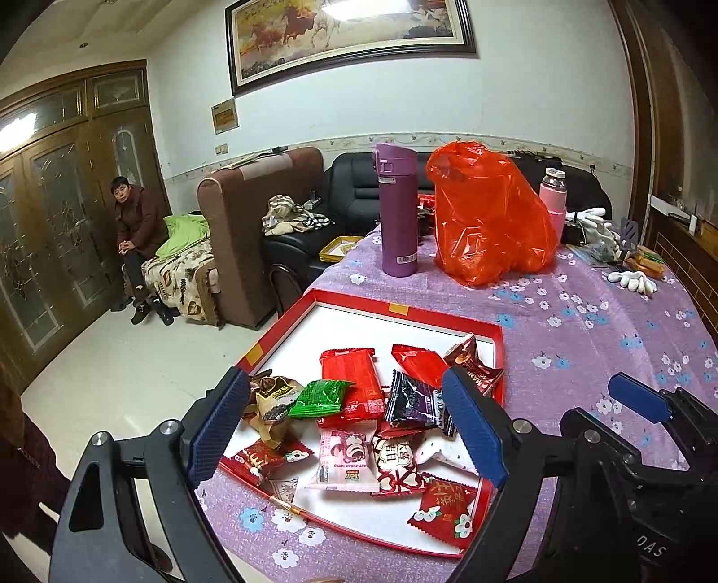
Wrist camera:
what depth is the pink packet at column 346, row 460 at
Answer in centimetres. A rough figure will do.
~18 cm
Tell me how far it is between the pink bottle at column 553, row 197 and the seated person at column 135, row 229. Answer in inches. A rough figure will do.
~100 in
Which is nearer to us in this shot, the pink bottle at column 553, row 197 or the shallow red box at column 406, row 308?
the shallow red box
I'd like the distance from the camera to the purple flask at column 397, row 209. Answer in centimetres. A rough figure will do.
~41 cm
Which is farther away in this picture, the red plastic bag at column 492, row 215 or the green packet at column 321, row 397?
the red plastic bag
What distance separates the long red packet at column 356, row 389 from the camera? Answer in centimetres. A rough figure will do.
~23 cm
